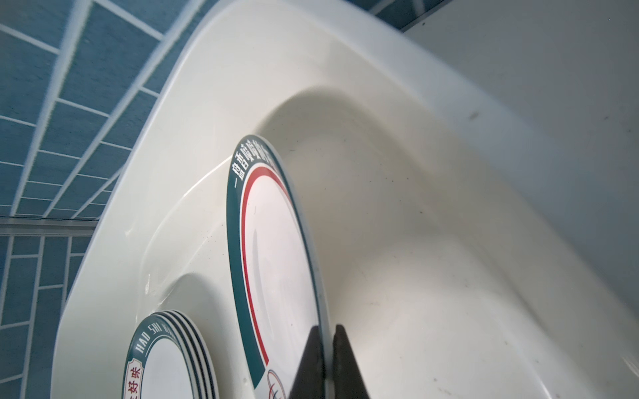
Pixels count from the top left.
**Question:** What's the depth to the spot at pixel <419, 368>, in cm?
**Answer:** 12.3

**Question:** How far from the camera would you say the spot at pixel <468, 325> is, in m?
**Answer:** 0.112

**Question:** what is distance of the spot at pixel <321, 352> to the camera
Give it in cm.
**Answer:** 7.8

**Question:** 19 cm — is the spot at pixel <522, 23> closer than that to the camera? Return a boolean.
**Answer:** True

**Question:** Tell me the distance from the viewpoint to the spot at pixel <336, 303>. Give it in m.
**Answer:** 0.158

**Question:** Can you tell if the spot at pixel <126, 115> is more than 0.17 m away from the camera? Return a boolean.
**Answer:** True

